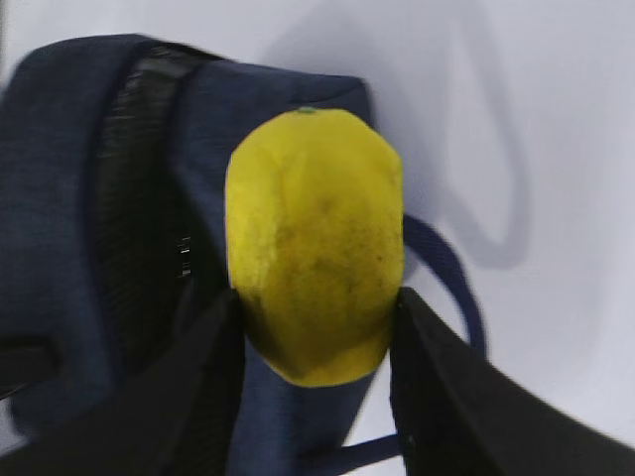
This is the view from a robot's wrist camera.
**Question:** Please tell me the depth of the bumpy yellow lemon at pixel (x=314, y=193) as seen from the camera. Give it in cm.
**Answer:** 10.5

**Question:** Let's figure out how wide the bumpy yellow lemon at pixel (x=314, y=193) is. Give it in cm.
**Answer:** 4.1

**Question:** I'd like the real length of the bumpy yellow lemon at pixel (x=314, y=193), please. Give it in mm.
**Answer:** 66

